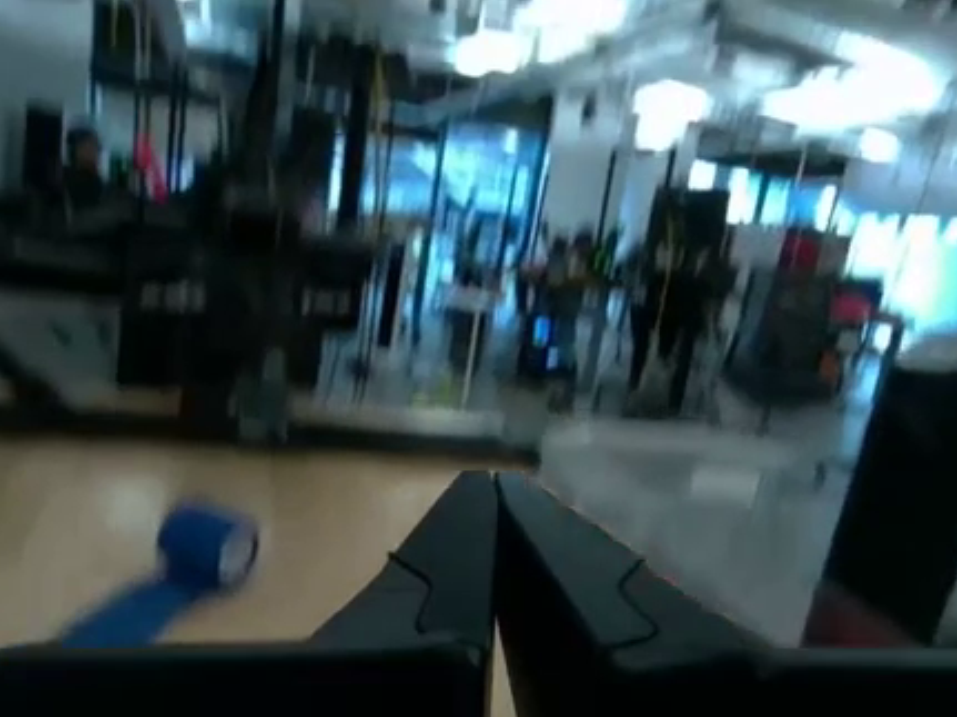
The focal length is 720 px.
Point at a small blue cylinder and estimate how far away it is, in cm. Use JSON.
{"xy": [207, 540], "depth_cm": 45.5}
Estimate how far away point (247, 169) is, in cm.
61.8
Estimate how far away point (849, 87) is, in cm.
444.2
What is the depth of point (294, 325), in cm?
62.3
